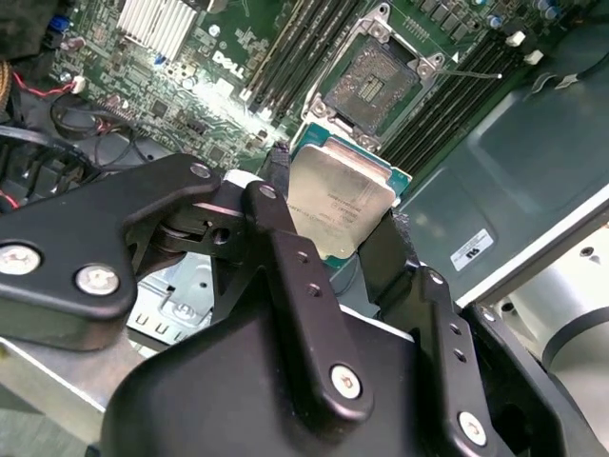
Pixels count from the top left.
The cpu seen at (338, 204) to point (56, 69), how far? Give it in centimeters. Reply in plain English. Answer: The distance separating the cpu seen at (338, 204) and point (56, 69) is roughly 28.2 centimeters.
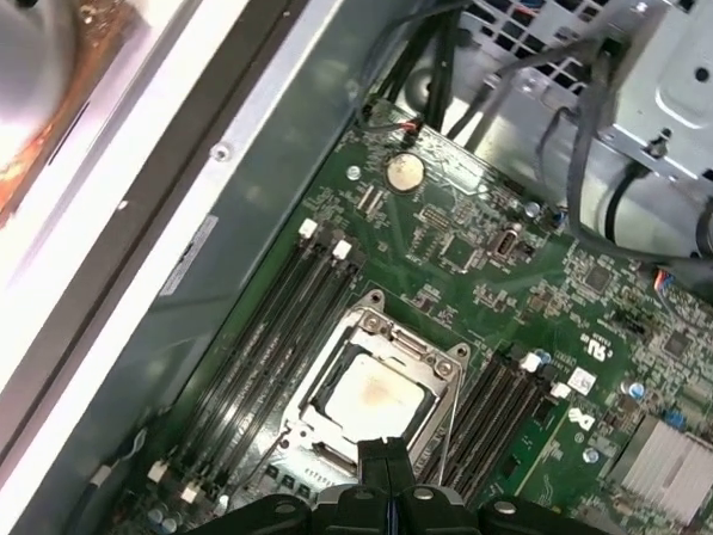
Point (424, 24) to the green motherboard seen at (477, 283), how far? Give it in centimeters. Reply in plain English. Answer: The distance separating point (424, 24) and the green motherboard seen at (477, 283) is roughly 15.4 centimeters.
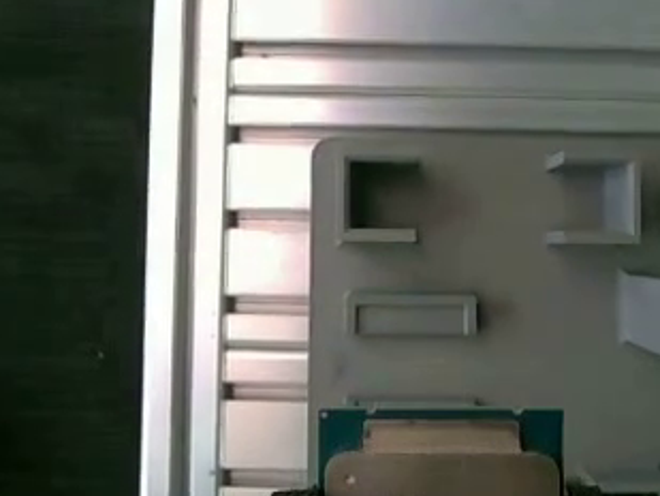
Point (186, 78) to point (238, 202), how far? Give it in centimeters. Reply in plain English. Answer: The distance separating point (186, 78) and point (238, 202) is roughly 6.4 centimeters.
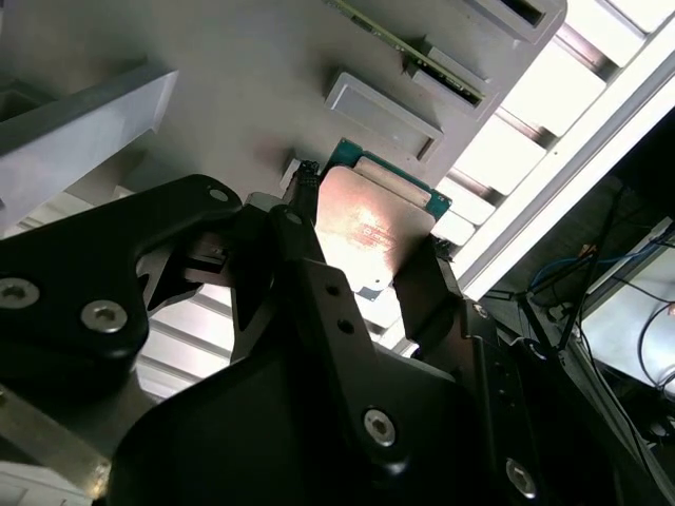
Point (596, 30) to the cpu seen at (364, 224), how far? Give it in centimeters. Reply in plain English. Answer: The distance separating point (596, 30) and the cpu seen at (364, 224) is roughly 15.0 centimeters.
